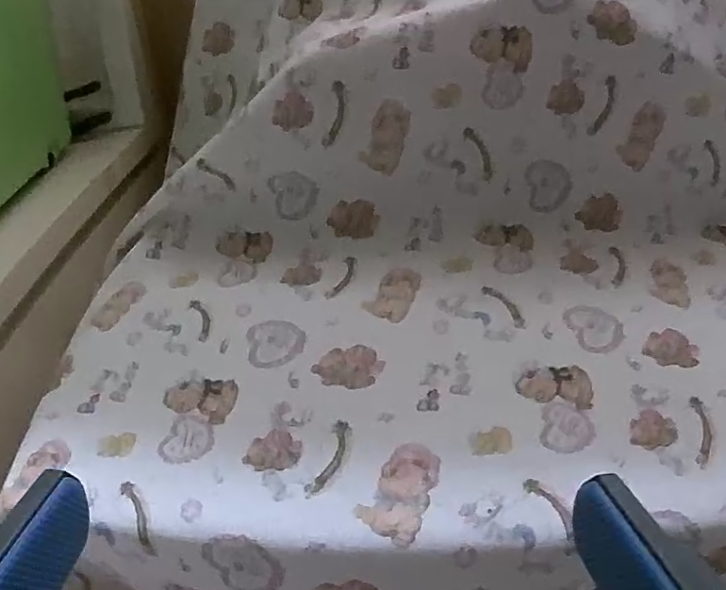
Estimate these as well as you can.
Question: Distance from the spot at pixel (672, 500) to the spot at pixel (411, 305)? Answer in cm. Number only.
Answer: 17.1

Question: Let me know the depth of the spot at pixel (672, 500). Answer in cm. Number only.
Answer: 20.2

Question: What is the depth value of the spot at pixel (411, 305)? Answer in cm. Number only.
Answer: 31.7

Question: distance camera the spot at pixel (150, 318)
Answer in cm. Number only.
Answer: 32.1

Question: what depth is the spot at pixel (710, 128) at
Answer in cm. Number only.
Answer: 32.5

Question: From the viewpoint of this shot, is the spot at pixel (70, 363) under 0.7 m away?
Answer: Yes

